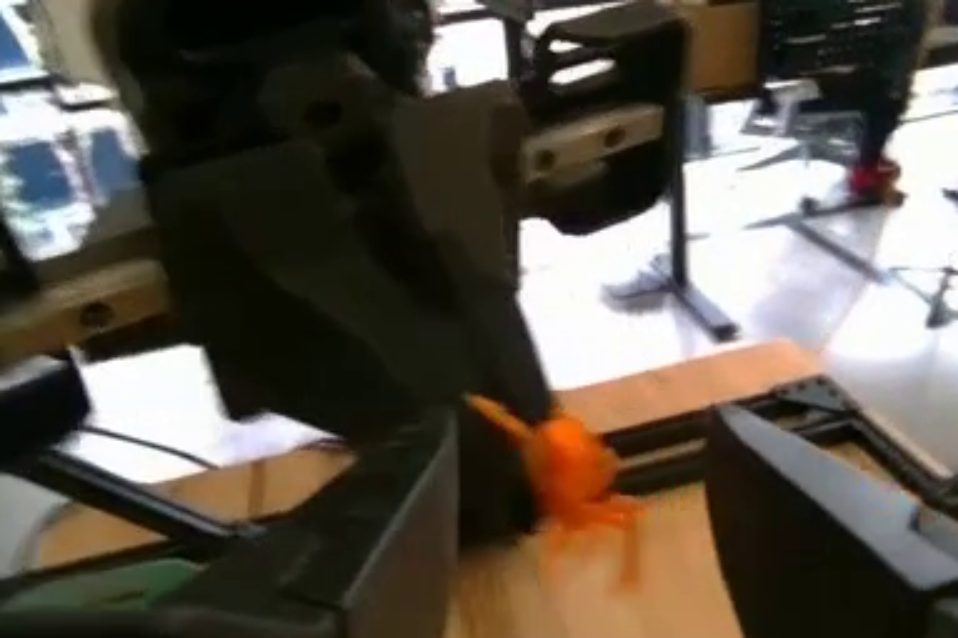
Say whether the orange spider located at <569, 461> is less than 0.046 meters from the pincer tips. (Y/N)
Y.
